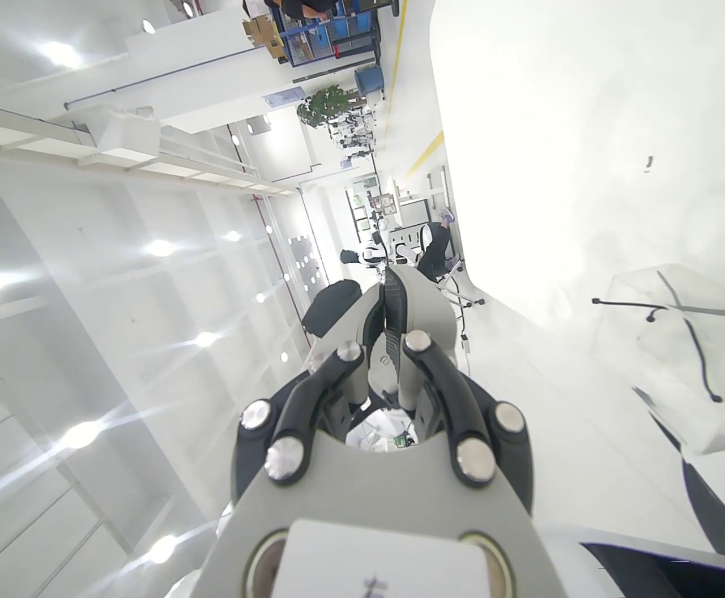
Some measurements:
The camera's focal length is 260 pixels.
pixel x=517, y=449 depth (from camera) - 6.4 centimetres
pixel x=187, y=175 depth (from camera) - 522.5 centimetres
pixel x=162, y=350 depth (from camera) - 409.4 centimetres
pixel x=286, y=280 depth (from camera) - 718.4 centimetres
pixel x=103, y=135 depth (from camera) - 378.6 centimetres
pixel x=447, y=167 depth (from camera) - 268.6 centimetres
